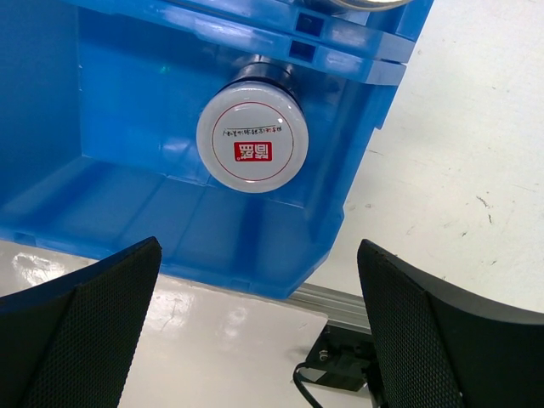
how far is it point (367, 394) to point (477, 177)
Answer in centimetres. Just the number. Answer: 32.5
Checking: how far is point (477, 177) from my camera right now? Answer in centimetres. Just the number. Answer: 29.0
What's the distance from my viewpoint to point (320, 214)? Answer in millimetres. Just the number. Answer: 266
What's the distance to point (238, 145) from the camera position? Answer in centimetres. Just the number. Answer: 18.1
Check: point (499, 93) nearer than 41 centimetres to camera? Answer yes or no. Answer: yes
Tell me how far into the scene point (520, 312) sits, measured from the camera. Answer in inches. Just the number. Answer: 2.8
